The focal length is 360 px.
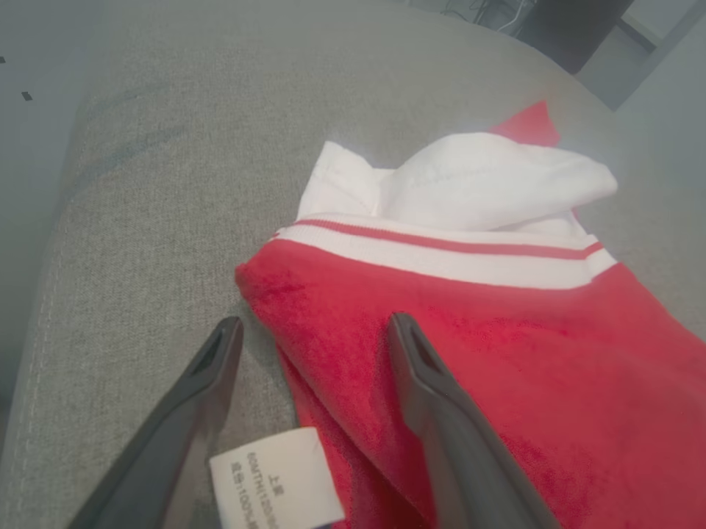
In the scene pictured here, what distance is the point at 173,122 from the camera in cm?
17.1

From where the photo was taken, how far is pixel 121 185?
0.139 meters

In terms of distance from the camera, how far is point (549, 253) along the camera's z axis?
176mm

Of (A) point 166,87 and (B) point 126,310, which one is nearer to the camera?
(B) point 126,310

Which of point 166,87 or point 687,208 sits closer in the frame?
point 166,87

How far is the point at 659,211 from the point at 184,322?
0.333 meters

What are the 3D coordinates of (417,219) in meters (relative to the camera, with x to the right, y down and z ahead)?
(0.026, -0.019, 0.161)

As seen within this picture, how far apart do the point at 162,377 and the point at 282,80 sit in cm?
19.2

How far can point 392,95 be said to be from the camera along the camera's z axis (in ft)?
0.844

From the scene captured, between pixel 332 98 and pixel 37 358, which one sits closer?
pixel 37 358

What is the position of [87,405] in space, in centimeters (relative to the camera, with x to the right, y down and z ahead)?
(-7.4, 3.9, 9.0)

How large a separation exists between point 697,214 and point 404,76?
258 mm

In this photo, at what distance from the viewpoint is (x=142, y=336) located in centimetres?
10.6

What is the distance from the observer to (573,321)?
0.154 metres

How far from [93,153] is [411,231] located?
138mm

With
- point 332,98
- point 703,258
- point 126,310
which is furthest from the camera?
point 703,258

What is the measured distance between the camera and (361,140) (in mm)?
210

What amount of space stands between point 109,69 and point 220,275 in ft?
0.475

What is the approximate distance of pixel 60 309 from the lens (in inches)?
4.06

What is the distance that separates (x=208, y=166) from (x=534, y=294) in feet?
0.489

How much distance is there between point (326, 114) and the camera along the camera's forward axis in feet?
0.710

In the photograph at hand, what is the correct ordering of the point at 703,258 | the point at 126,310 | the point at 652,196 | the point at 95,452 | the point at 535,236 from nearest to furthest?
1. the point at 95,452
2. the point at 126,310
3. the point at 535,236
4. the point at 703,258
5. the point at 652,196

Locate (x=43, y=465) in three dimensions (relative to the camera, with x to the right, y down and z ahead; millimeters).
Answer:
(-79, 51, 79)
